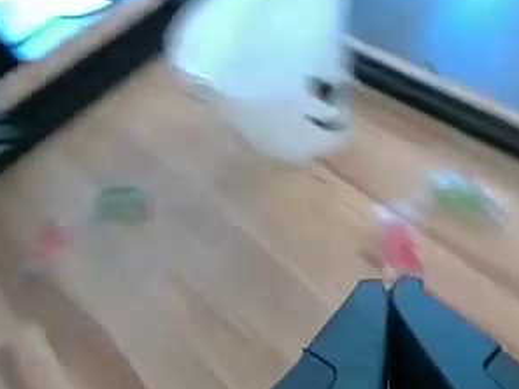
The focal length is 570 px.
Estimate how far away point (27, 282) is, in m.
0.511
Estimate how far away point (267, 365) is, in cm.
40.0
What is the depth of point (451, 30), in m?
1.968
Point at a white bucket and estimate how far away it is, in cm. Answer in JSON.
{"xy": [284, 88], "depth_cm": 43.9}
